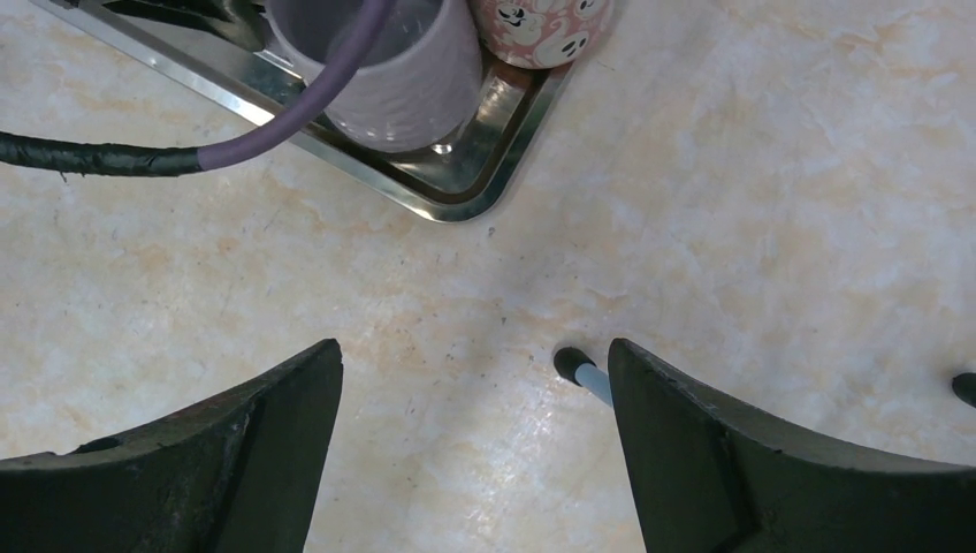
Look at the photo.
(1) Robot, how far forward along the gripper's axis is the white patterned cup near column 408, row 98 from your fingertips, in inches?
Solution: ~5.4 inches
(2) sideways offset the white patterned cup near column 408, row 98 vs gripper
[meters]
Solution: Left 0.034 meters
